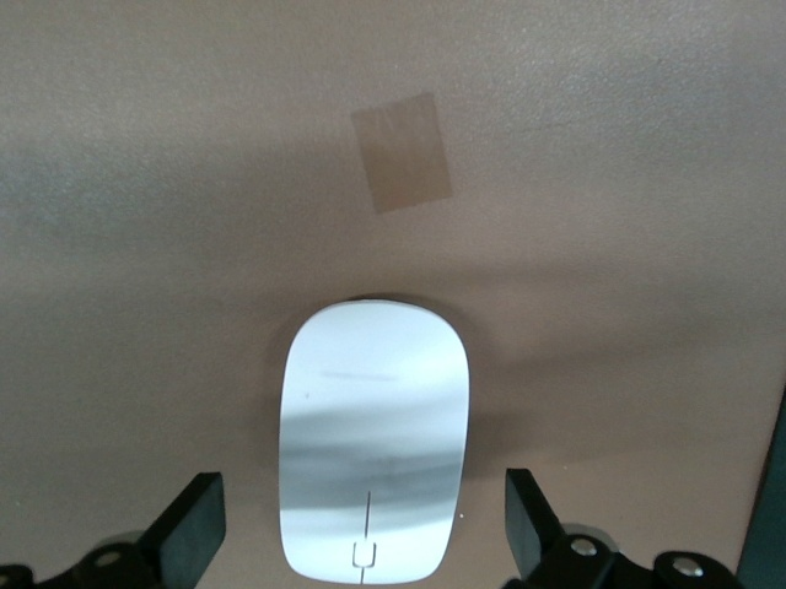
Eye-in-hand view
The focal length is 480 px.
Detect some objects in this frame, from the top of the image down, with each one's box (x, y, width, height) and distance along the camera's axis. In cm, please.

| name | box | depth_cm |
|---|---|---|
| brown tape piece | [351, 93, 101, 121] | 14.1 |
| white computer mouse | [279, 299, 190, 285] | 15.1 |

